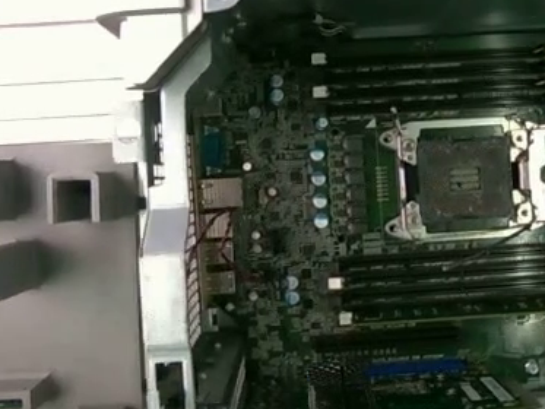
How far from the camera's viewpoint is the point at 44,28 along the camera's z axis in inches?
15.08

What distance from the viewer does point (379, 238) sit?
0.362m

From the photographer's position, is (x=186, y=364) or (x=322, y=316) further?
(x=322, y=316)

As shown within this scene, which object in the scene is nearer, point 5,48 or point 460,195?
point 460,195

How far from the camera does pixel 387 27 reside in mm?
339

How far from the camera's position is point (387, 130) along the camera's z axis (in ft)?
1.175

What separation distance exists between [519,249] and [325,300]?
12.6cm

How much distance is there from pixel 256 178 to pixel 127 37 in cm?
16.0

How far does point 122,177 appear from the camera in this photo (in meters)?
0.381

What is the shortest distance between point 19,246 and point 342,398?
0.915 ft

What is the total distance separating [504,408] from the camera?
0.975 feet

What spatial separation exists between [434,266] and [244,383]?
135mm

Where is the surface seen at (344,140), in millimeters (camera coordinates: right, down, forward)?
(45, -40, 359)

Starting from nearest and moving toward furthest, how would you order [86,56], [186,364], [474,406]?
1. [186,364]
2. [474,406]
3. [86,56]

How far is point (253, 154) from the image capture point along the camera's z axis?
1.187ft

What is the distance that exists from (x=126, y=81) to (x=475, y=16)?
209 millimetres

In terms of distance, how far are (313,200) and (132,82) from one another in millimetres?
163

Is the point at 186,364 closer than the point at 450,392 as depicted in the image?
Yes

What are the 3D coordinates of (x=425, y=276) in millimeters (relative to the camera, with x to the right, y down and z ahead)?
(95, 45, 360)

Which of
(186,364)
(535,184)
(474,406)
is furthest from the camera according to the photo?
(535,184)

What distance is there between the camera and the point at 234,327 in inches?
14.26

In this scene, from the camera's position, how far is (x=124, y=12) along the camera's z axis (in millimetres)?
212

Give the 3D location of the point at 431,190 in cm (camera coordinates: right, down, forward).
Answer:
(9.9, -0.9, 35.7)
